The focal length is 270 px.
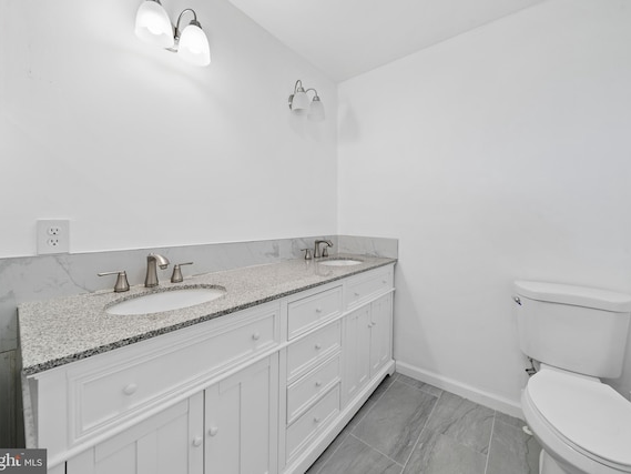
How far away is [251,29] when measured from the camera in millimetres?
1599

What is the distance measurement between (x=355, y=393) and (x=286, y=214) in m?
1.20

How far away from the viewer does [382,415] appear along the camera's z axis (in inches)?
60.9

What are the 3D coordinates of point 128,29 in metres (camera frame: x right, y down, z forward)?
(-0.78, -0.86, 1.14)

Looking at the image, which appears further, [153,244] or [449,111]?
[449,111]

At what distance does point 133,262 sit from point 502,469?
1909mm

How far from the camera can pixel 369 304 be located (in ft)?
5.44

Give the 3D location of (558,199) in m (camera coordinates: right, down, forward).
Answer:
(1.29, -0.20, 1.36)

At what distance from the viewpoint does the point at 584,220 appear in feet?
4.24

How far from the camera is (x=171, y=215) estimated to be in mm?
1288

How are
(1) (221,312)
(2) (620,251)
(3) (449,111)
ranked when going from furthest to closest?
(3) (449,111) > (2) (620,251) > (1) (221,312)

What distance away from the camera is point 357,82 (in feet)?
7.00

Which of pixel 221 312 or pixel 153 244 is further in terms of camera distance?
pixel 153 244

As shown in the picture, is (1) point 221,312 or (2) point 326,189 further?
(2) point 326,189

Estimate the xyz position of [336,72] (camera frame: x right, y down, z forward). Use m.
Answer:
(0.17, -1.31, 2.11)

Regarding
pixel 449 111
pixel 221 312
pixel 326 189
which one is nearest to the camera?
pixel 221 312

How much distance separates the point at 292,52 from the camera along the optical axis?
6.12ft

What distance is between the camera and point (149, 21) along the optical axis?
107cm

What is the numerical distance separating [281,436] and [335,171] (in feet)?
6.03

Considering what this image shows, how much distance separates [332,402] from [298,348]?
0.46 m

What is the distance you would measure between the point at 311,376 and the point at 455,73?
78.1 inches

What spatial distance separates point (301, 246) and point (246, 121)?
2.93 feet

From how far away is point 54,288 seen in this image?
977 millimetres
